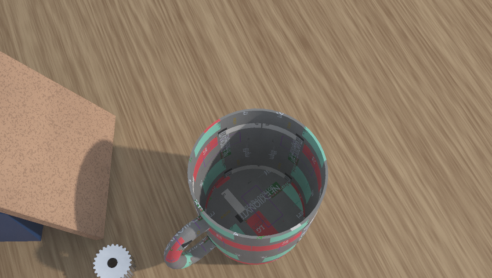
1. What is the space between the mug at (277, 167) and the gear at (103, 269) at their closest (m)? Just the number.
0.032
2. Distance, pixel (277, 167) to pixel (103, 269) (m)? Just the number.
0.142
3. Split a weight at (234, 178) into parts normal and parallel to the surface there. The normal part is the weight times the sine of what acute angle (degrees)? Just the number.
90
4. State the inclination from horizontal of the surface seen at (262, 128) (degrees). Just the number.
89
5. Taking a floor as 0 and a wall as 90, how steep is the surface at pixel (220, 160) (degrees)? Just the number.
86
